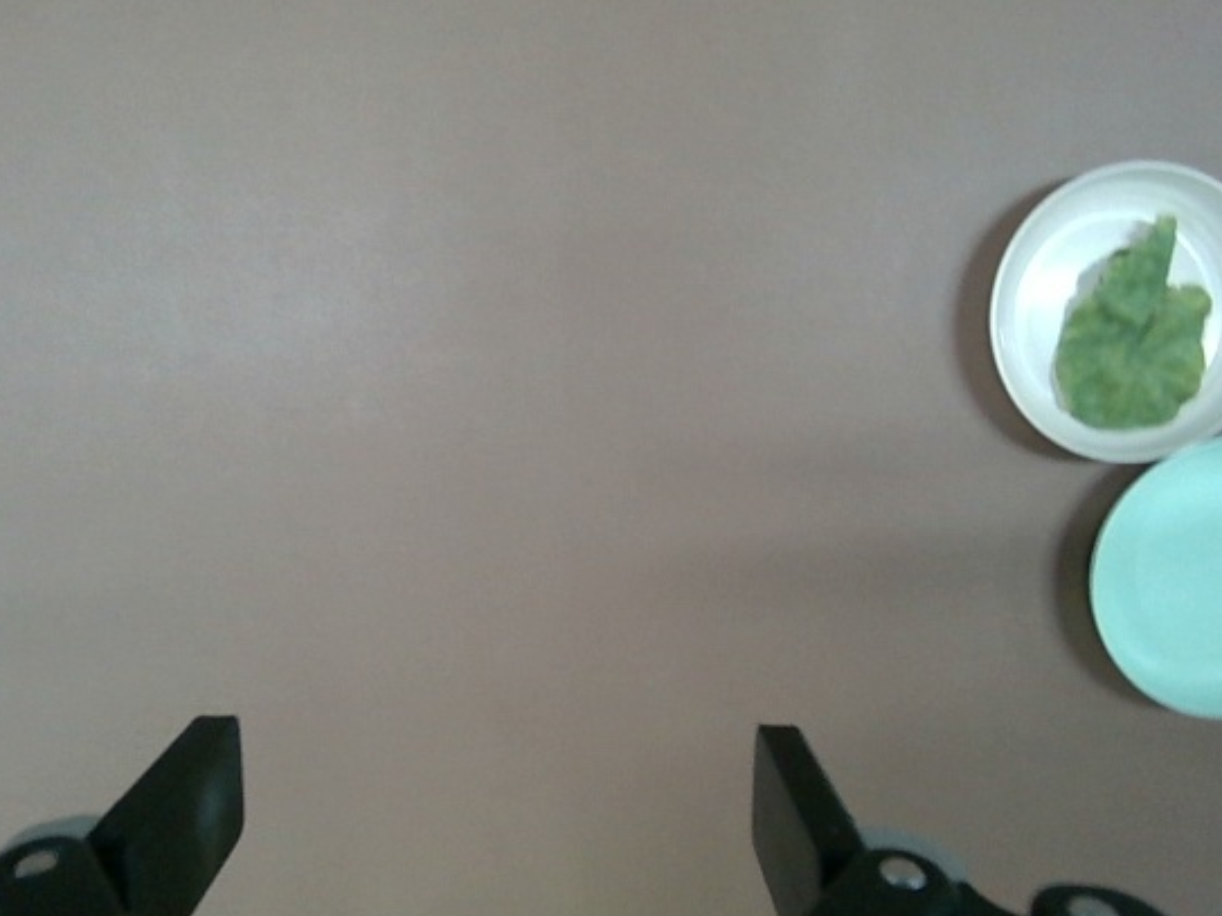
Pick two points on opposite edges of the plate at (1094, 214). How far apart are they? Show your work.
Physical size ≈ 20.0 cm
Opposite edges: (1128, 163), (1128, 462)
Size in pixels = 462 − 163 = 299 px
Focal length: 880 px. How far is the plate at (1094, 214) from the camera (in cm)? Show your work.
Distance = focal length × physical size ÷ size in pixels = 880 × 20.0 ÷ 299 = 58.9 cm
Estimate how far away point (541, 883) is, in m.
0.636
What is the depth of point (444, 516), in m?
0.612
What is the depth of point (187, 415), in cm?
60.5
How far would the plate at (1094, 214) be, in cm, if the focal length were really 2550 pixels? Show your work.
Distance = focal length × physical size ÷ size in pixels = 2550 × 20.0 ÷ 299 = 170.6 cm
